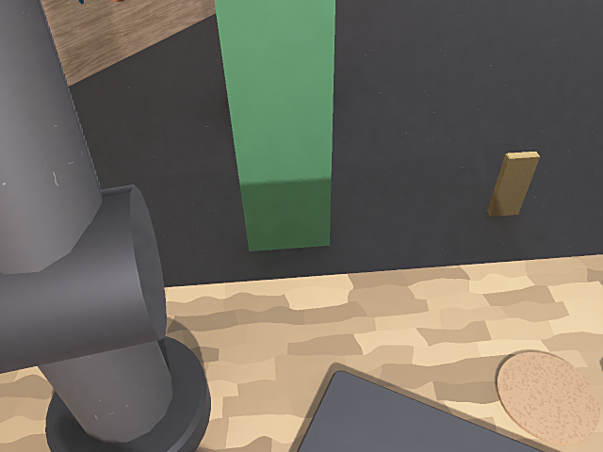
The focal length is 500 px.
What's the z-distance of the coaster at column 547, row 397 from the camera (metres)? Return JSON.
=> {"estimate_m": 0.442}
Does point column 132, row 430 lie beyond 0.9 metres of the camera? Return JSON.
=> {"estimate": false}
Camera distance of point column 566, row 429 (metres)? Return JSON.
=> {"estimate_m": 0.421}
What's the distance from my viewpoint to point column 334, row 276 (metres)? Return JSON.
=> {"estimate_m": 0.554}
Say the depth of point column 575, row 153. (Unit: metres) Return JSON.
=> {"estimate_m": 2.199}
